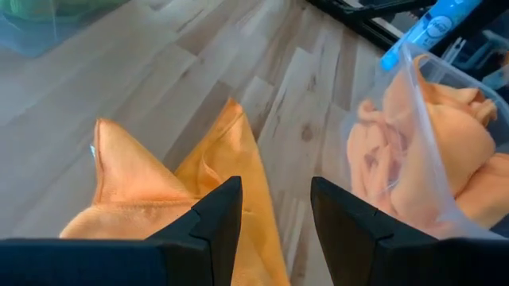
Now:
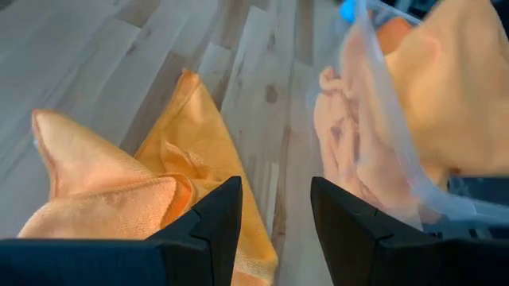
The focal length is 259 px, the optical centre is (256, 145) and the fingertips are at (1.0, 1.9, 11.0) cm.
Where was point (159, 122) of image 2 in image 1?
[201, 144]
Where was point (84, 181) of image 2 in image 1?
[127, 190]
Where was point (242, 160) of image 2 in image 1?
[272, 194]
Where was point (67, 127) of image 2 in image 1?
[124, 138]
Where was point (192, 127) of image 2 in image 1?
[230, 154]
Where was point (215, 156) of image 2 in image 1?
[247, 186]
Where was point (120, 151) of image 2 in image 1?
[163, 167]
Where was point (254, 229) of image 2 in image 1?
[275, 267]
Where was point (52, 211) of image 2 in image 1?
[94, 215]
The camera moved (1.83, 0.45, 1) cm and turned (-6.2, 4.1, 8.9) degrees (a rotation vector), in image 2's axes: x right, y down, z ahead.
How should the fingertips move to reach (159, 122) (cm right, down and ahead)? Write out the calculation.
Match in image 1: (201, 144)
Lens distortion: small
Without the rotation = (201, 144) rotated by (6.2, -4.1, -8.9) degrees = (179, 126)
Parallax in x = 179 − 159 = 20 px
Pixels from centre = 179 − 256 = -77 px
Depth = (focal length × move right − pixels from centre × move ahead) / parallax = (259 × 1.83 − (-77) × 1) / 20 = (473.97 − (-77)) / 20 = 550.97 / 20 = 27.5 cm
Right of the camera = (x − centre x) × depth / focal length = (159 − 256) × 27.5 / 259 = -10.3 cm
Down from the camera = (y − centre y) × depth / focal length = (122 − 145) × 27.5 / 259 = -2.4 cm
Offset = (right, down, depth) − fingertips = (-10.3, -2.4, 27.5) − (1.0, 1.9, 11.0) = (-11.3, -4.3, 16.5) cm
Would closing now pinch that exact spot? no
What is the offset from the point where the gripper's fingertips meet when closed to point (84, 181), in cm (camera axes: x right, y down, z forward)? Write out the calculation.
Match in image 1: (127, 190)
Lens distortion: small
Without the rotation = (127, 190) rotated by (6.2, -4.1, -8.9) degrees = (112, 184)
Parallax in x = 112 − 84 = 28 px
Pixels from centre = 112 − 256 = -144 px
Depth = (focal length × move right − pixels from centre × move ahead) / parallax = (259 × 1.83 − (-144) × 1) / 28 = (473.97 − (-144)) / 28 = 617.97 / 28 = 22.1 cm
Right of the camera ≈ -14.9 cm
Down from the camera ≈ 3.1 cm
Offset = (right, down, depth) − fingertips = (-14.9, 3.1, 22.1) − (1.0, 1.9, 11.0) = (-15.9, 1.2, 11.1) cm
Would closing now pinch that exact spot? no
